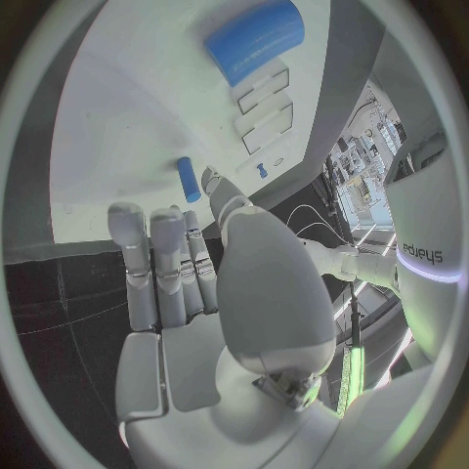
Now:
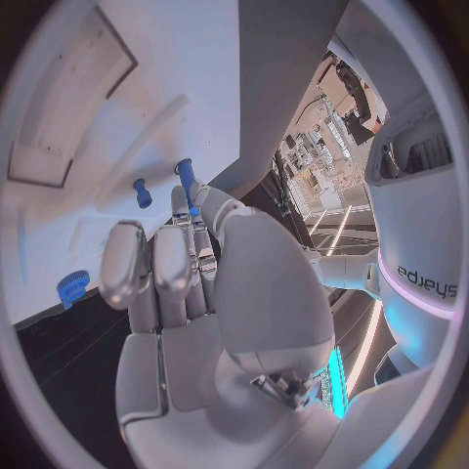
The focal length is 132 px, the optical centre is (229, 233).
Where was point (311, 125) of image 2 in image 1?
[363, 129]
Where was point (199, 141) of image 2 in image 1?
[285, 150]
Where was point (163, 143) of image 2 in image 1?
[272, 149]
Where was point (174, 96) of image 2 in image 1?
[283, 131]
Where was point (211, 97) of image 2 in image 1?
[296, 130]
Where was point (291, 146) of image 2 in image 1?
[343, 149]
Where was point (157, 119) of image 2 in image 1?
[275, 139]
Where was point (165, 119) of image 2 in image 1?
[277, 139]
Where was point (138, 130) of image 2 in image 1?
[267, 142]
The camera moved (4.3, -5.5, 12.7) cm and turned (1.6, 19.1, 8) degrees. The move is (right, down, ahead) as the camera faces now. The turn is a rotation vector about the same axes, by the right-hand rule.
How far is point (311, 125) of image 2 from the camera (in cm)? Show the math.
In image 1: (363, 129)
Lens distortion: too large to triangulate
Depth by eye ≈ 175.8 cm
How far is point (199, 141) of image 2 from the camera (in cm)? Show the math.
In image 1: (285, 150)
Lens distortion: too large to triangulate
Depth by eye ≈ 12.9 cm
